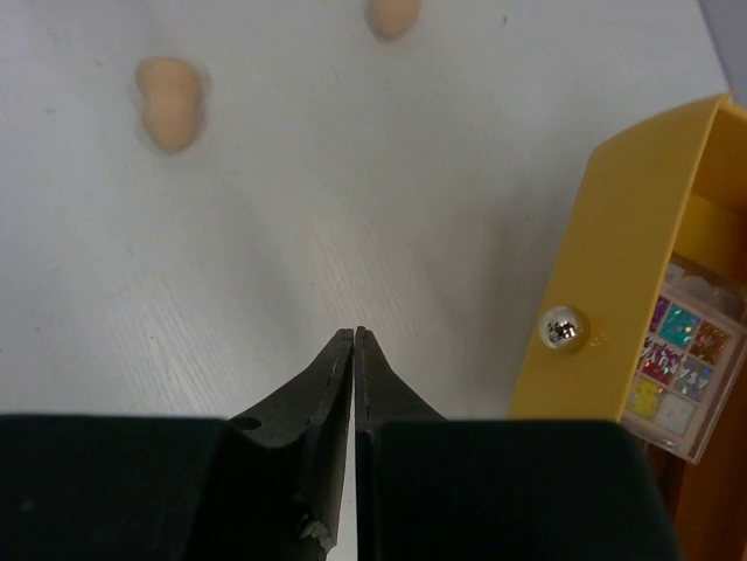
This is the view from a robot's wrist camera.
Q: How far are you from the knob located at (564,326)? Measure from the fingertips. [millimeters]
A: 112 mm
